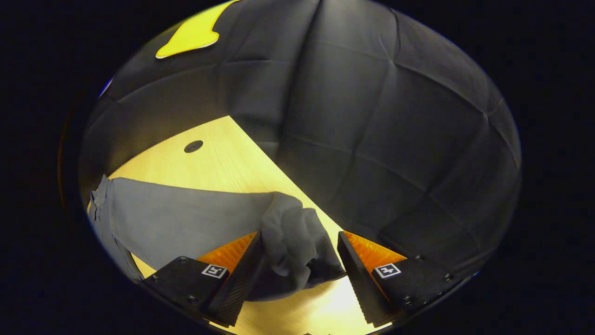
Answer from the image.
Estimate depth: the surface at column 330, row 131. Measure in centimetres. Answer in a sentence. -> Relative to the camera, the surface at column 330, row 131 sits at a depth of 40.6 cm.
Estimate depth: the surface at column 344, row 98. Measure in centimetres. Answer in a sentence. -> Relative to the camera, the surface at column 344, row 98 sits at a depth of 33.5 cm.
Estimate depth: the surface at column 406, row 173. Measure in centimetres. Answer in a sentence. -> Relative to the camera, the surface at column 406, row 173 sits at a depth of 35.3 cm.
Estimate depth: the surface at column 200, row 175. Measure in centimetres. Answer in a sentence. -> Relative to the camera, the surface at column 200, row 175 sits at a depth of 21.8 cm.
Estimate depth: the surface at column 218, row 98. Measure in centimetres. Answer in a sentence. -> Relative to the camera, the surface at column 218, row 98 sits at a depth of 34.1 cm.
Estimate depth: the surface at column 366, row 213. Measure in centimetres. Answer in a sentence. -> Relative to the camera, the surface at column 366, row 213 sits at a depth of 50.2 cm.
How far from the camera would you say the surface at column 413, row 222 is? Measure in centimetres. Answer in a sentence. -> The camera depth at the surface at column 413, row 222 is 38.0 cm.
